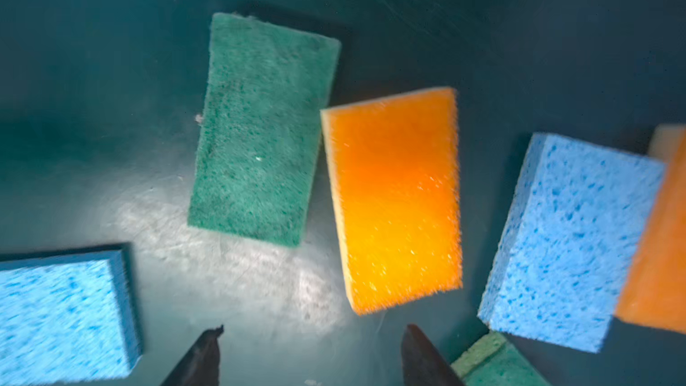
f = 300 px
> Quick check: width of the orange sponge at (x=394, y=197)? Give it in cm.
7.4 cm.
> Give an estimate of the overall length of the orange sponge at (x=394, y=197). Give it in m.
0.115 m.
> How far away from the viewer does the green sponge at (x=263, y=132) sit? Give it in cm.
17.5 cm.
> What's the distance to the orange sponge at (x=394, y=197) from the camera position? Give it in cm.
17.5 cm.
